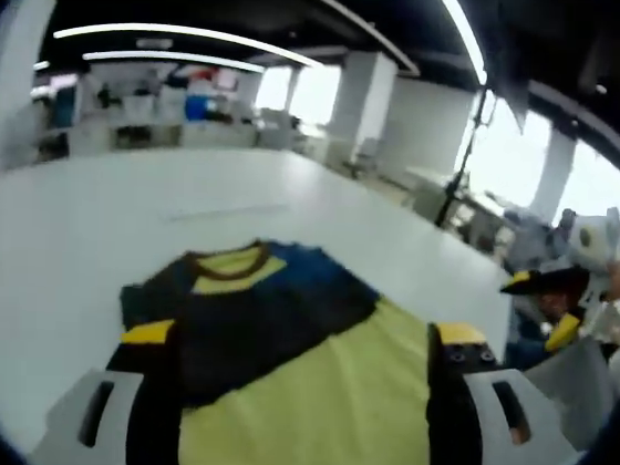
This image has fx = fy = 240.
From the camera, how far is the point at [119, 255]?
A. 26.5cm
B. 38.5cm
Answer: A
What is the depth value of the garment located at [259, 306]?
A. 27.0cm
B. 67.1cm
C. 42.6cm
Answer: A
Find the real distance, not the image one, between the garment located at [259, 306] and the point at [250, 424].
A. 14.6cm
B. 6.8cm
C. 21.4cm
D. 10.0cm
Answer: A
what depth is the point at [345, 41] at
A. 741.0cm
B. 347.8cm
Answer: B
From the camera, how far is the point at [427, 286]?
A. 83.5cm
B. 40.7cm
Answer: B
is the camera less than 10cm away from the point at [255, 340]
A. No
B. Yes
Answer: A
